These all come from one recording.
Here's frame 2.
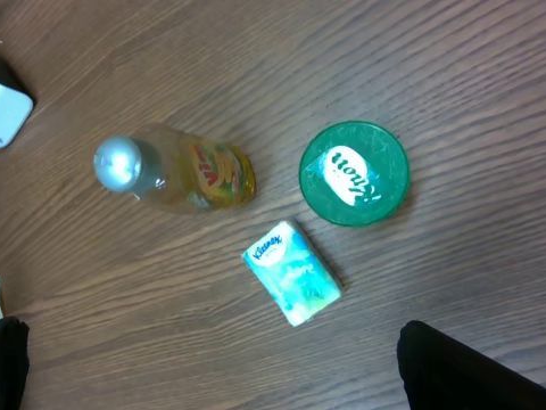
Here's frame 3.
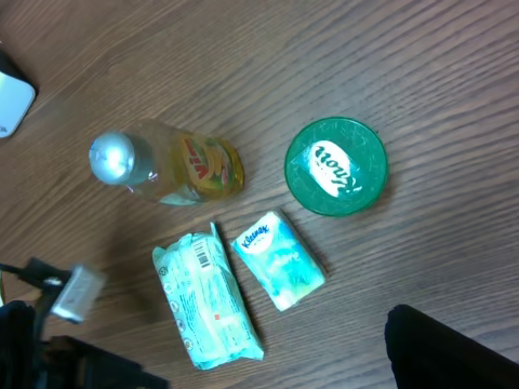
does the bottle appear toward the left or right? Left.
